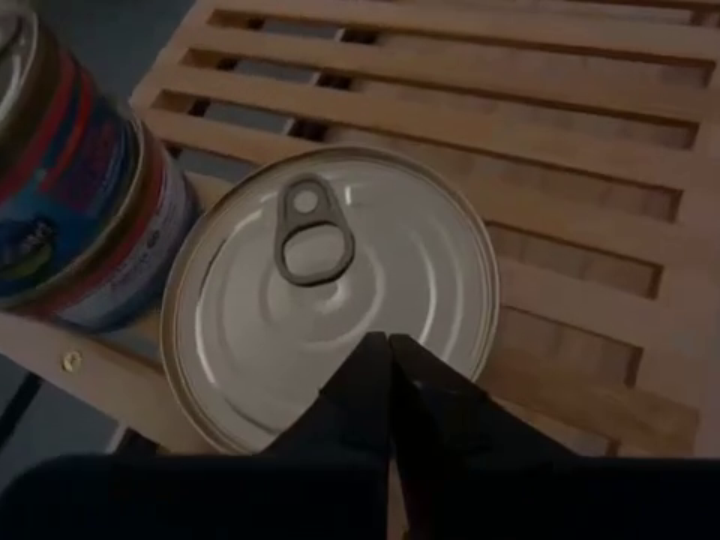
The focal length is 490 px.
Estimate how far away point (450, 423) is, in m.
0.066
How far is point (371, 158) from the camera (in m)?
0.165
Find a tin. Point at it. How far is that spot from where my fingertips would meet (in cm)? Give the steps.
Where the fingertips would meet: pixel (396, 358), depth: about 11.0 cm
Tin: pixel (375, 242), depth: about 15.5 cm
Ahead = object depth - fingertip depth = 15.5 - 11.0 = 4.5 cm
Right of the fingertips: about -0.2 cm
Down from the fingertips: about -2.9 cm
Total distance = sqrt(ahead^2 + right^2 + down^2) = sqrt(4.5^2 + (-0.2)^2 + (-2.9)^2) = 5.4 cm
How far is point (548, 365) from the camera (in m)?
0.135
